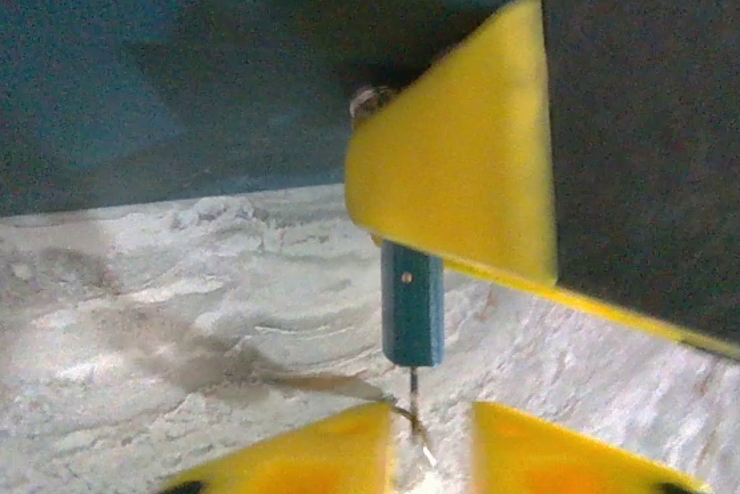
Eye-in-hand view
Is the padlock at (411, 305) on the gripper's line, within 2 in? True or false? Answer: True
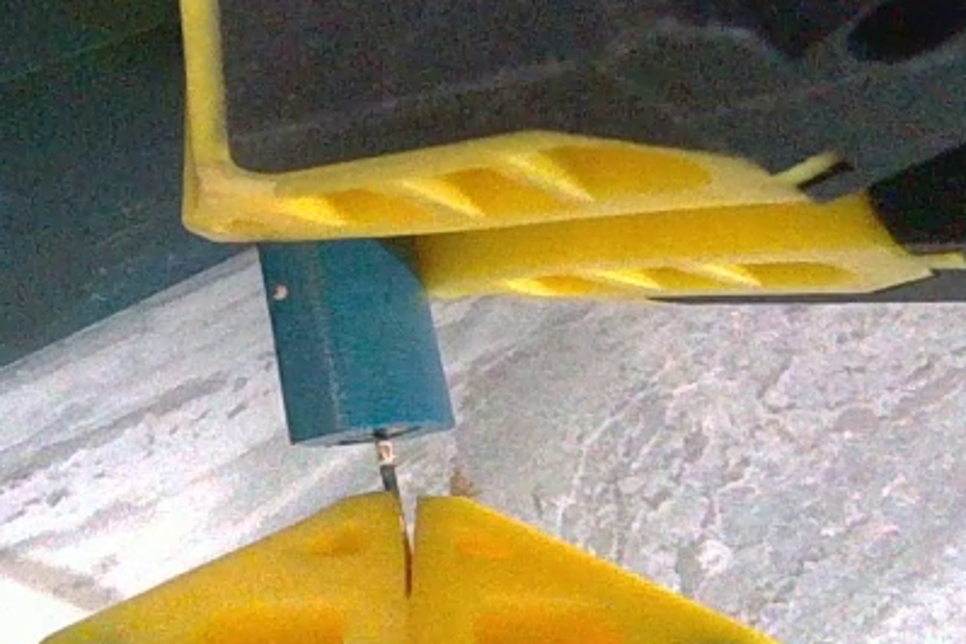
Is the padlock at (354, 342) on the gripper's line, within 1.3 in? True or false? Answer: True
